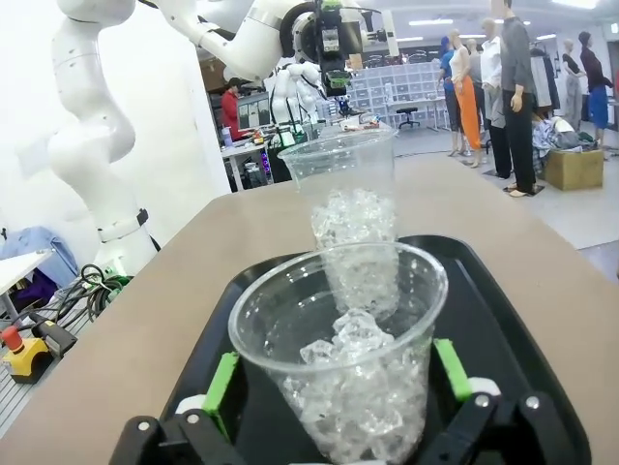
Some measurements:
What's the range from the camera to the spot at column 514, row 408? 0.08 metres
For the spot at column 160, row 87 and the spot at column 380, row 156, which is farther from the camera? The spot at column 160, row 87
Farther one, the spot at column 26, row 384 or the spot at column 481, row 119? The spot at column 481, row 119
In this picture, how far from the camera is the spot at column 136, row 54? 1.49 metres
